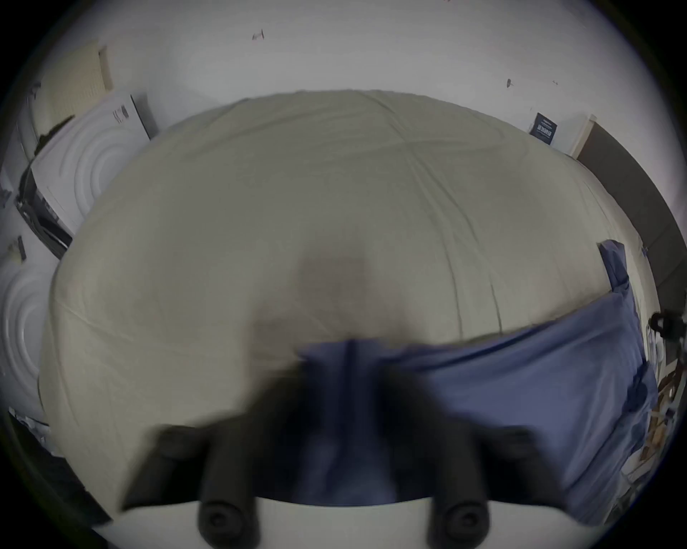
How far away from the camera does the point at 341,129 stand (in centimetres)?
22.3

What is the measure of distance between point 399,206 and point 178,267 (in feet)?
0.717

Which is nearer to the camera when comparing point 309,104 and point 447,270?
point 447,270

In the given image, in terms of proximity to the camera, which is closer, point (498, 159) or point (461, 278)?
point (461, 278)

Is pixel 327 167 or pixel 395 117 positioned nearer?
pixel 327 167

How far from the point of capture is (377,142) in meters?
0.200

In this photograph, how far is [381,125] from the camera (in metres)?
0.231

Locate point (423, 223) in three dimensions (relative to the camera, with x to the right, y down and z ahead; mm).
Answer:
(71, -46, 169)

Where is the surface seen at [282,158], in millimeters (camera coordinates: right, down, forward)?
(-66, -126, 190)

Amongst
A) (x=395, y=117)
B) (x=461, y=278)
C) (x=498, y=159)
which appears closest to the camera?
(x=461, y=278)

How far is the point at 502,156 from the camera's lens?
0.210 m

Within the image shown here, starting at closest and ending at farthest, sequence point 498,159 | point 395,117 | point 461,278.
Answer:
point 461,278 < point 498,159 < point 395,117

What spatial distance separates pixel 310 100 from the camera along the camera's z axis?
0.327 m

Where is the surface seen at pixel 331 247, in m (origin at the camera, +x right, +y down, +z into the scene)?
(-0.010, -0.023, 0.162)

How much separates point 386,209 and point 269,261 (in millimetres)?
109

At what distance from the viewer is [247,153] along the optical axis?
199 millimetres

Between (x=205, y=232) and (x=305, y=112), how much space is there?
27.6 cm

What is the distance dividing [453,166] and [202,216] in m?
0.275

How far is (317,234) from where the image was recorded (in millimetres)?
163

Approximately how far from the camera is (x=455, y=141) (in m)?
0.217

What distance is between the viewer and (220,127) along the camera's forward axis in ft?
0.967

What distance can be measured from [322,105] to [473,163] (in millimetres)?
291

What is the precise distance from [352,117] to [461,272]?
271mm
